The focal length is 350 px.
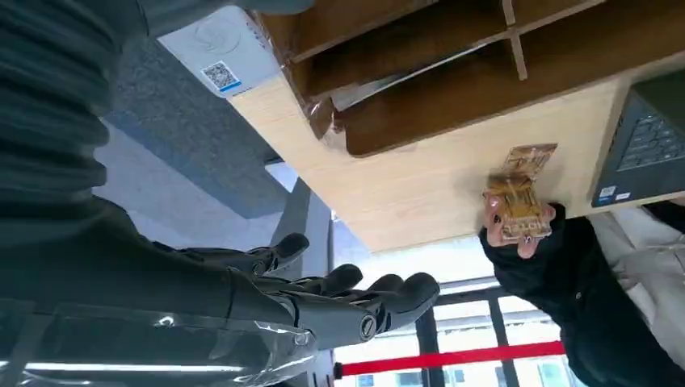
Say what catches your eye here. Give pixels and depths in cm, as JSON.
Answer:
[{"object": "printed code", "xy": [220, 76], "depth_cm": 27.8}]

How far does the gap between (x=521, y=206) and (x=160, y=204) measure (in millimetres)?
1948

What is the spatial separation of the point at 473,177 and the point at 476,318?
3460mm

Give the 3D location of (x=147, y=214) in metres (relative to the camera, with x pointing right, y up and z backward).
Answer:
(-1.147, -0.104, -2.035)

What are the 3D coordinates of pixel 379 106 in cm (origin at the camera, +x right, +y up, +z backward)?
(2.1, 5.3, -20.4)

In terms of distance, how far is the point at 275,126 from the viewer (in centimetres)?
37.1

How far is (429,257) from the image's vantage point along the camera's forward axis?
2673mm

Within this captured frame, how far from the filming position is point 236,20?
24.0 centimetres

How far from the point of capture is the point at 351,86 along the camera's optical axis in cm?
18.0

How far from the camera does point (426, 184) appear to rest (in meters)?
0.480

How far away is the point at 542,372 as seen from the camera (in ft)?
9.723

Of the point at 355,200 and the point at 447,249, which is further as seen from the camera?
the point at 447,249

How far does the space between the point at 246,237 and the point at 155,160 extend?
892mm

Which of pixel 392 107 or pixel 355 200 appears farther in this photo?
pixel 355 200

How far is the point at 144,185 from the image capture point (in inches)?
69.60

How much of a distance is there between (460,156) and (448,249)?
2.263 metres

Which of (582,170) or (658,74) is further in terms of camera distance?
(582,170)

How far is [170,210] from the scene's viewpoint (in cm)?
200.3
